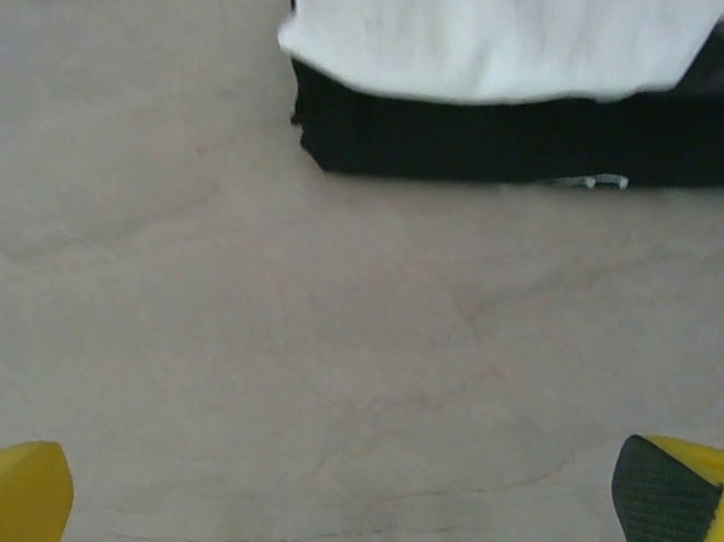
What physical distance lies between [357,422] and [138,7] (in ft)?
0.79

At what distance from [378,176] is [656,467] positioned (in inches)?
6.65

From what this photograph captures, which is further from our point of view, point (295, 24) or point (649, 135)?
point (649, 135)

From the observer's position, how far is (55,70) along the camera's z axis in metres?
0.26

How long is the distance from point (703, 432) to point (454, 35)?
16.2 centimetres

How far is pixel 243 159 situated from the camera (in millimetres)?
241

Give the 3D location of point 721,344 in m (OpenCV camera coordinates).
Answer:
(0.134, 0.028, 0.210)

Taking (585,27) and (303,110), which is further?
(303,110)

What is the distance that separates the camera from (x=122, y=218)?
0.750ft

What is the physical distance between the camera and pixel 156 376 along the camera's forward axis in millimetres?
202

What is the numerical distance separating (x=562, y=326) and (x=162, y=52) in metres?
0.23

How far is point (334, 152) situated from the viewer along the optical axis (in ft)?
0.72

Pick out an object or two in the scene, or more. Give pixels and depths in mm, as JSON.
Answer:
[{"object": "t-shirt", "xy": [522, 10], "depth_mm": 173}]

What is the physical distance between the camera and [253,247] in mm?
224

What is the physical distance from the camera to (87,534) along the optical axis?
180 millimetres

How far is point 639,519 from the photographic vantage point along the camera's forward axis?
9.0 centimetres

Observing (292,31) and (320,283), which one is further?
(320,283)

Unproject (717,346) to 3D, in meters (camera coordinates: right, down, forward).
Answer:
(0.133, 0.028, 0.210)
